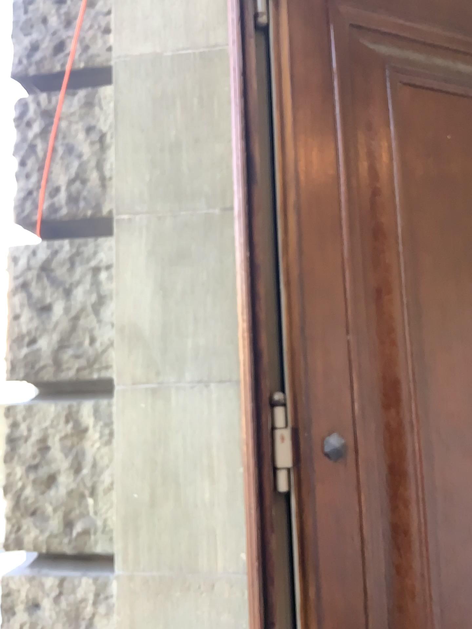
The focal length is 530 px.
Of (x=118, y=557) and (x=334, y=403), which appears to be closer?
(x=334, y=403)

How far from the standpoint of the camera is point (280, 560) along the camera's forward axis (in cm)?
128

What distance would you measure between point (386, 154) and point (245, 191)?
1.39ft

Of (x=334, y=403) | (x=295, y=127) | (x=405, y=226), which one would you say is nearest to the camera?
(x=334, y=403)

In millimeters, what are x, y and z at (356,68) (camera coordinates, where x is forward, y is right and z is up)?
(1488, 339, 667)

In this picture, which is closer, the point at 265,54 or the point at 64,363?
the point at 265,54

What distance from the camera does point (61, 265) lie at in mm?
1675

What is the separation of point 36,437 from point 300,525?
856 mm

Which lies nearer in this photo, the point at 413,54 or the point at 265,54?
the point at 265,54

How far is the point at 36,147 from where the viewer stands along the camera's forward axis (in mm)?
1756

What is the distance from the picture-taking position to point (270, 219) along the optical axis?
4.58 feet

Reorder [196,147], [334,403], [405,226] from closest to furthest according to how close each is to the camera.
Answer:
1. [334,403]
2. [405,226]
3. [196,147]

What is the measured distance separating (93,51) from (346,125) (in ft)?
2.88

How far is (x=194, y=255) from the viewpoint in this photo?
156 centimetres

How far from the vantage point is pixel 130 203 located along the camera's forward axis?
160cm

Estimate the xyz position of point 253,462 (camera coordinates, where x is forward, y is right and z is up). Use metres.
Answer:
(1.35, 0.05, -0.39)

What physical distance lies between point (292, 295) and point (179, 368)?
0.41m

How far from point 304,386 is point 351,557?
0.42 m

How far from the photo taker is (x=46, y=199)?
1727 mm

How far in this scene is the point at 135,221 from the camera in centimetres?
159

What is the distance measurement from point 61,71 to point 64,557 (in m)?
1.55

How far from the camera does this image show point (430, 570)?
135cm

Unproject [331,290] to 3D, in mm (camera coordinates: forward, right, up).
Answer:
(1349, 245, 45)
